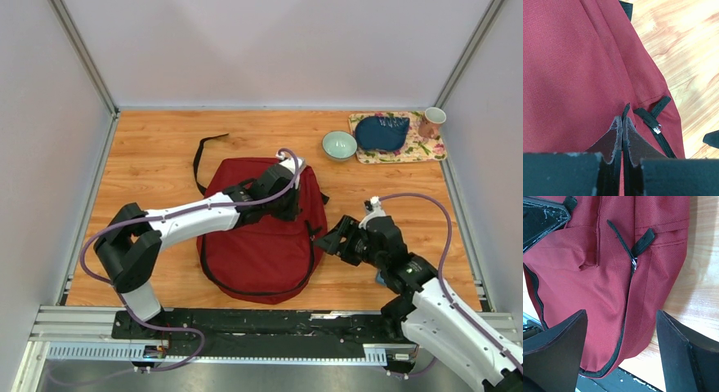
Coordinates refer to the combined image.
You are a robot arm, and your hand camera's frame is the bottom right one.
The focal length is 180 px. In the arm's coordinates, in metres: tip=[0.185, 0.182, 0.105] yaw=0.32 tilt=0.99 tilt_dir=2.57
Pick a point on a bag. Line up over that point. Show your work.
Bag: at (605, 286)
Going straight down, the gripper lands at: (647, 304)
Gap right in the picture ~ -0.053 m
Gap up in the picture ~ 0.016 m
Picture right, in the arm's axes = (cos(yaw), sin(yaw)) = (cos(0.32), sin(0.32)) = (0.949, 0.315)
Picture up, in the arm's axes = (-sin(yaw), cos(yaw)) = (-0.315, 0.949)
Move = gap right * picture right + gap up * picture up = -0.053 * (0.949, 0.315) + 0.016 * (-0.315, 0.949) = (-0.055, -0.002) m
Target = tip + move = (0.185, 0.182) + (-0.055, -0.002) = (0.130, 0.180) m
Length of the move = sqrt((-0.055)**2 + (-0.002)**2) = 0.055 m
Lined up before moving (within 0.02 m)? 0.055 >= 0.02, so no
